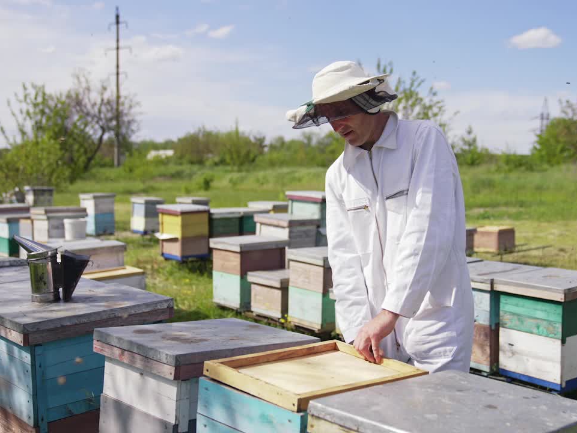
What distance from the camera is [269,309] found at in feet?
17.9

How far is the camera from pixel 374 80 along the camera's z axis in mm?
1859

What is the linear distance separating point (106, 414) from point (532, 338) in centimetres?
247

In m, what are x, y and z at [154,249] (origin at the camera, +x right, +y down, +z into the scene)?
(-2.19, 0.53, 9.92)

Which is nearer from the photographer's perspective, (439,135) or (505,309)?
(439,135)

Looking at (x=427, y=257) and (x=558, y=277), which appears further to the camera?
(x=558, y=277)

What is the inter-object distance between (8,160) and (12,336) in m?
13.5

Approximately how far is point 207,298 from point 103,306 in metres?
3.92

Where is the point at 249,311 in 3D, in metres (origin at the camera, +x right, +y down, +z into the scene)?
(-0.38, 0.91, 5.83)

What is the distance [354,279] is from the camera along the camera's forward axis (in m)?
2.11

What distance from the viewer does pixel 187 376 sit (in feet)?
6.01

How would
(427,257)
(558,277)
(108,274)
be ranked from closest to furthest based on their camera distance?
(427,257)
(558,277)
(108,274)

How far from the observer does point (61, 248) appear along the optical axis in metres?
2.85

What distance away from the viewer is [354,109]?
192 cm

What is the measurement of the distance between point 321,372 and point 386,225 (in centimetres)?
58

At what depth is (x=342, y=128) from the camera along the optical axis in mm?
1993

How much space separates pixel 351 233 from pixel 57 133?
1694 centimetres

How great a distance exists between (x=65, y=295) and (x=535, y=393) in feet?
6.62

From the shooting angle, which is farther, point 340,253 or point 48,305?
point 48,305

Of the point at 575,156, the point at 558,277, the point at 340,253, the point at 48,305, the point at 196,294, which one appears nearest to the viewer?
the point at 340,253

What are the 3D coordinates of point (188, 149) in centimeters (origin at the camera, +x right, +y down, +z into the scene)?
(-806, -541, 4901)

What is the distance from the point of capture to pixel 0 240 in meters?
8.93

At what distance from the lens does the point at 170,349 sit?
1867mm
